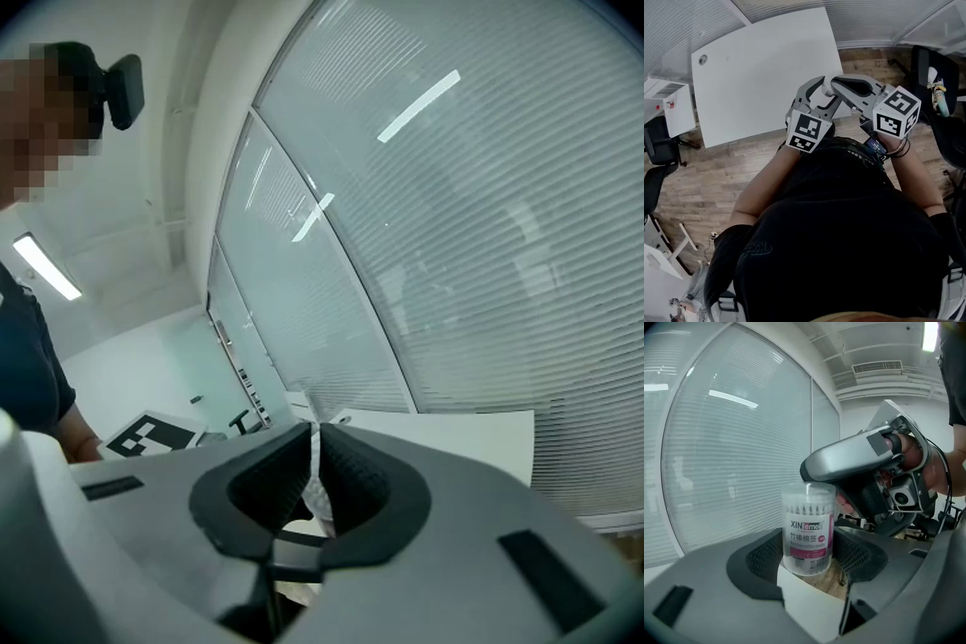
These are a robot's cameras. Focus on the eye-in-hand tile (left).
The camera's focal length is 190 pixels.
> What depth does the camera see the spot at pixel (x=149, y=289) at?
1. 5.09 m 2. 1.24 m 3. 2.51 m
3
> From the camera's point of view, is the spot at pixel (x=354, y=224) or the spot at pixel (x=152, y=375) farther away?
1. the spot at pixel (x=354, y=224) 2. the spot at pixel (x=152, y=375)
2
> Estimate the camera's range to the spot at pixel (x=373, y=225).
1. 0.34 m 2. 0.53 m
2
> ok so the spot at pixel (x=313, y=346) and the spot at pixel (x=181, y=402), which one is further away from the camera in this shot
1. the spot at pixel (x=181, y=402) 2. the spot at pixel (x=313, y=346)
1
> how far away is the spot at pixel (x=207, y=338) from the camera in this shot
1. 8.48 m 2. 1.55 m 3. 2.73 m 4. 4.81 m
3
